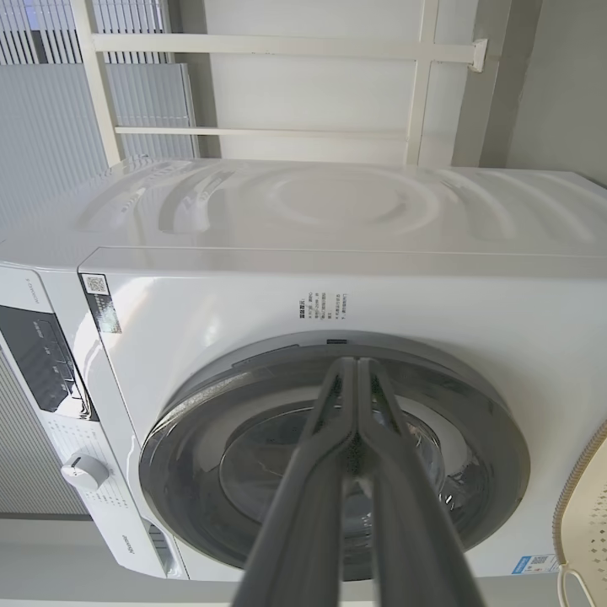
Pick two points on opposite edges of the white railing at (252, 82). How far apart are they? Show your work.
Actual size ≈ 73.6 cm
Edges: (88, 82), (428, 82)
Size in the image = 428 − 88 = 340 px
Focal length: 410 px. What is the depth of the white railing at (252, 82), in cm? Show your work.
Depth = focal length × actual size ÷ size in the image = 410 × 73.6 ÷ 340 = 88.8 cm
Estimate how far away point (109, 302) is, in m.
0.364
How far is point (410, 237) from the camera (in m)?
0.422
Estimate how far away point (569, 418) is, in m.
0.461
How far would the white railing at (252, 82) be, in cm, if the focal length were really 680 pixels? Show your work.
Depth = focal length × actual size ÷ size in the image = 680 × 73.6 ÷ 340 = 147.2 cm
